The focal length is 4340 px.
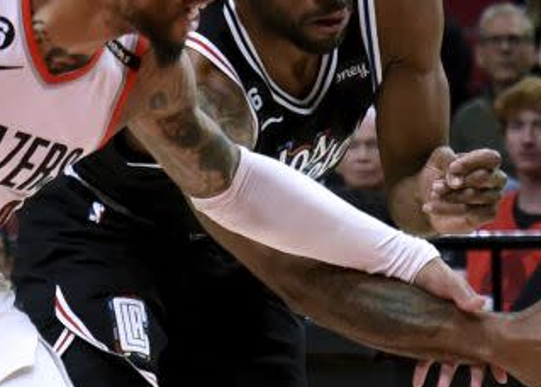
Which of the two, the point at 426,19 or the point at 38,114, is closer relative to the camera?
the point at 38,114

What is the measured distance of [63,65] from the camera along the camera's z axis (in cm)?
832

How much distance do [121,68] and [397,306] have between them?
118 cm

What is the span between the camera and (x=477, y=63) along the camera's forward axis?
62.0 feet

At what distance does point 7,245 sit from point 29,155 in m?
6.92

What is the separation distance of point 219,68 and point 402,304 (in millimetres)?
998

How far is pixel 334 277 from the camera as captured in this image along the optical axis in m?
9.77

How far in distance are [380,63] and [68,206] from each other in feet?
2.78

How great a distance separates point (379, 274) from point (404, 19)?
121 cm

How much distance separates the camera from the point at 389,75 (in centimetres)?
1076

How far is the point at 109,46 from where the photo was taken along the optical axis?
8.49 meters

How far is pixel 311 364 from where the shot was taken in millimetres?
13308

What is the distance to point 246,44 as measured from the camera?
1035cm

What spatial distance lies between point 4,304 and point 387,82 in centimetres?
222

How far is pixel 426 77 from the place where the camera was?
10.7m

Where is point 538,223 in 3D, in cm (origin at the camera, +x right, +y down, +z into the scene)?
(94, 10, 1534)

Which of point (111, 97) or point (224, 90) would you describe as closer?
point (111, 97)

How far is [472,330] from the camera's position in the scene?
916 centimetres

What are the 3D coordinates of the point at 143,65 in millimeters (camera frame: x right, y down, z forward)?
(-252, -253, 8606)

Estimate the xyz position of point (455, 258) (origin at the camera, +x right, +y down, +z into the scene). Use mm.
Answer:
(641, 227, 15079)
